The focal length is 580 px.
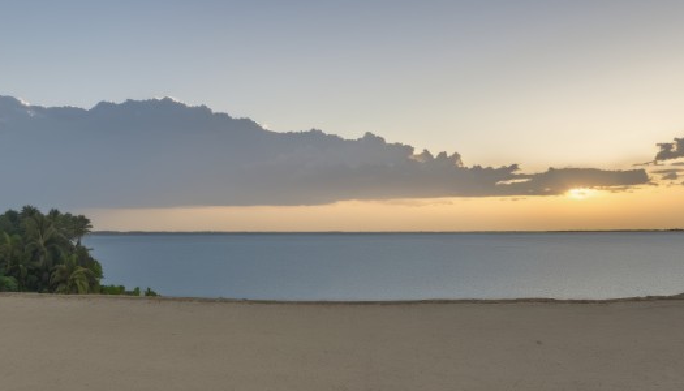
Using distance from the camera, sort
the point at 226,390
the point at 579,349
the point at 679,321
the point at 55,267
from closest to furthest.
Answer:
the point at 226,390
the point at 579,349
the point at 679,321
the point at 55,267

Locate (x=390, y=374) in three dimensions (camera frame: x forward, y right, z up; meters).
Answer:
(9.02, 0.76, -2.80)

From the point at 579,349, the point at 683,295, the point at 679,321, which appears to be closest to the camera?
the point at 579,349

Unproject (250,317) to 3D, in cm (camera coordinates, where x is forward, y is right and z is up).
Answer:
(1287, -202, -271)

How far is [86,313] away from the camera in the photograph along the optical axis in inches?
523

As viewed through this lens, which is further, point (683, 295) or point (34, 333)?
point (683, 295)

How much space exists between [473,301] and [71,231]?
4605 centimetres

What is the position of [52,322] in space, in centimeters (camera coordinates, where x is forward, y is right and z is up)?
(1245, -616, -271)

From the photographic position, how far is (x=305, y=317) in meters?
12.9

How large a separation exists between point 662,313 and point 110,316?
1235cm

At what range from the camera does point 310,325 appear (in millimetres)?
12179

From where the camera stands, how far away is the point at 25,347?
10704 millimetres

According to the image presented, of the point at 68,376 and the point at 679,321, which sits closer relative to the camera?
the point at 68,376

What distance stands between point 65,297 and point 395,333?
8579 millimetres

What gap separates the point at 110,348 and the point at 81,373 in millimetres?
1373

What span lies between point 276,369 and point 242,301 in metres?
5.26

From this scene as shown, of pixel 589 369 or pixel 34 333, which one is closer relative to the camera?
pixel 589 369

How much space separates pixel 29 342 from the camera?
11.0 metres

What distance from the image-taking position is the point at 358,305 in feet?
46.2

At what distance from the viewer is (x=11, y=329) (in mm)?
11936

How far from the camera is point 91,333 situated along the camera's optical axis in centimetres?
1167

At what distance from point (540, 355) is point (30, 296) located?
12360mm

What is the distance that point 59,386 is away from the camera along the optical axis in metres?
8.62
